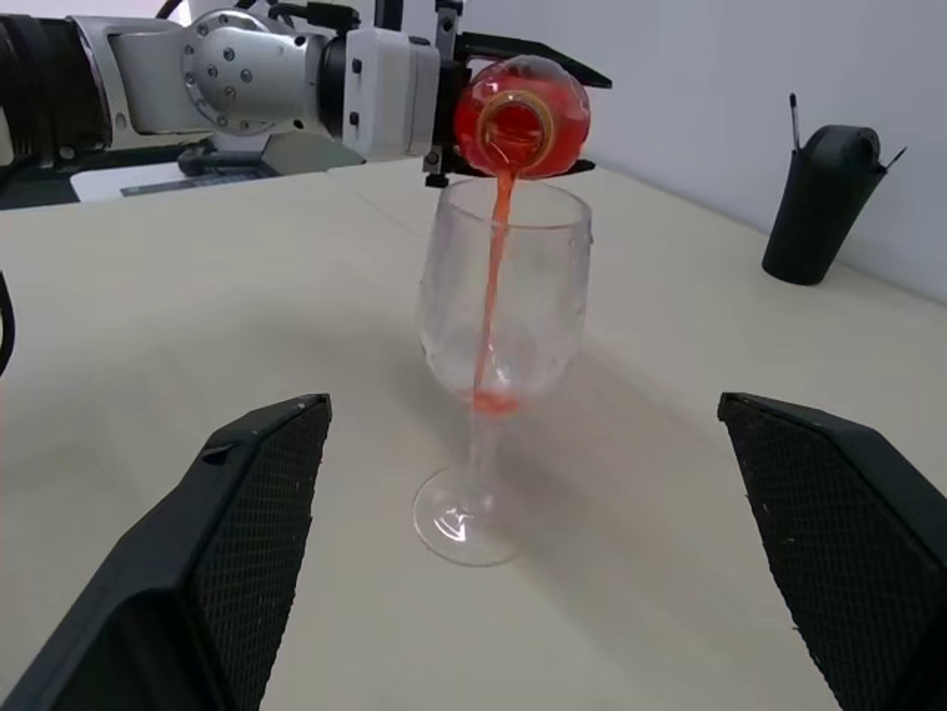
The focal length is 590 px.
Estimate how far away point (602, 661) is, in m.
0.26
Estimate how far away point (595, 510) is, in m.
0.34
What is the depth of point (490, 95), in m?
0.25
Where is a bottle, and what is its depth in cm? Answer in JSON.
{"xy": [521, 119], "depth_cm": 24.4}
